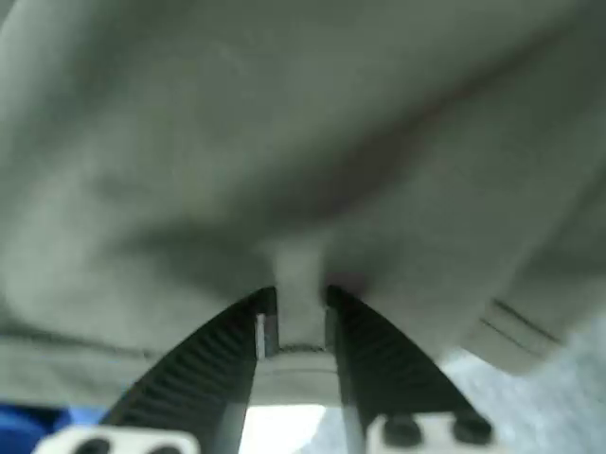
pixel 414,322 distance from lens - 5.2 in.
pixel 237,128 z-depth - 4.3 in.
straight-line distance pixel 322,235 to pixel 89,218 - 2.5 in.
pixel 263,16 depth value - 4.0 in.
